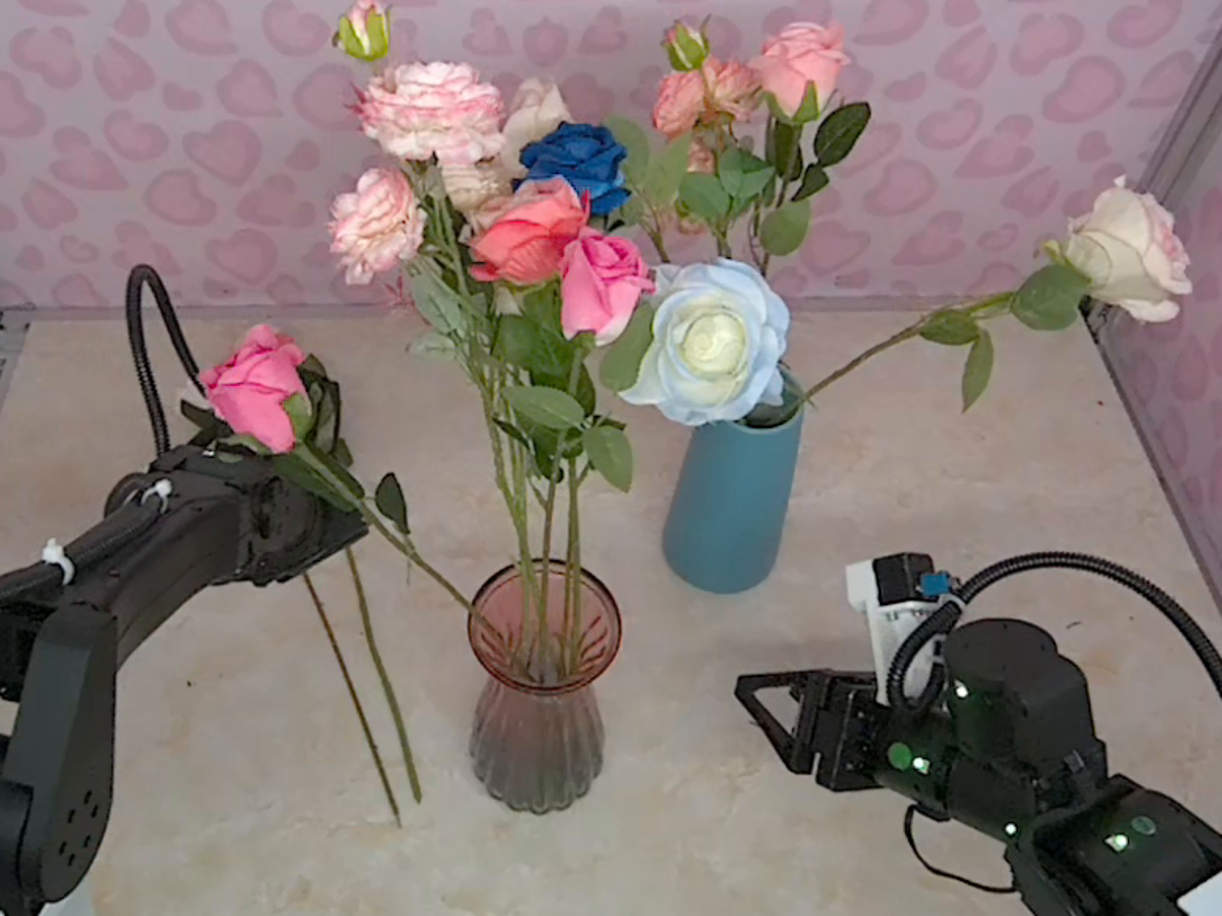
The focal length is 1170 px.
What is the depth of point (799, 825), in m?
0.886
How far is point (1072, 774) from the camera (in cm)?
61.1
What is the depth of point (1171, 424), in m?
1.165
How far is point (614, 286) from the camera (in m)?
0.589
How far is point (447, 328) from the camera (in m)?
0.697
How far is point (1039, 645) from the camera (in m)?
0.626
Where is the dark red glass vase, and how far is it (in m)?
(543, 631), 0.798 m
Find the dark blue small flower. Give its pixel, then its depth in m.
(587, 156), 0.687 m
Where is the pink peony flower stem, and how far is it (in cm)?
(422, 123), 60.6 cm
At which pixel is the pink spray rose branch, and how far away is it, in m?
(753, 168), 0.787 m
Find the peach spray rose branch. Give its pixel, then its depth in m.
(482, 182), 0.715 m
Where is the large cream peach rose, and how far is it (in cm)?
(538, 109), 74.8 cm
